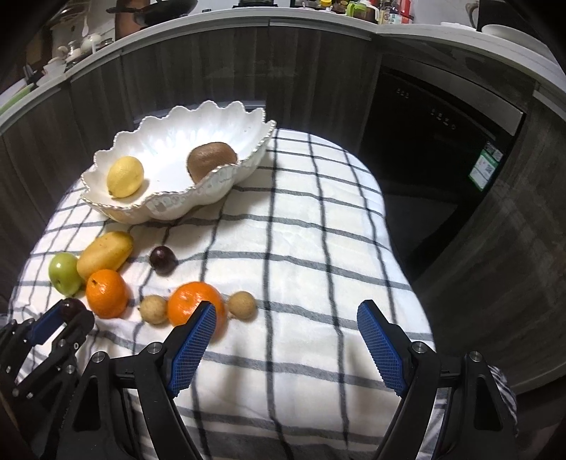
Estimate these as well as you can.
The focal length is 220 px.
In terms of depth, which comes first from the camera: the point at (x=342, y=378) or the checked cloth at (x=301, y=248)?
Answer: the point at (x=342, y=378)
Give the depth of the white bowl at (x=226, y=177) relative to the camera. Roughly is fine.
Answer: 199 millimeters
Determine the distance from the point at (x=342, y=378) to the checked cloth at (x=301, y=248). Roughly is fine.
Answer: 131 millimeters
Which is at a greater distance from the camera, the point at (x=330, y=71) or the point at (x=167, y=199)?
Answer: the point at (x=330, y=71)
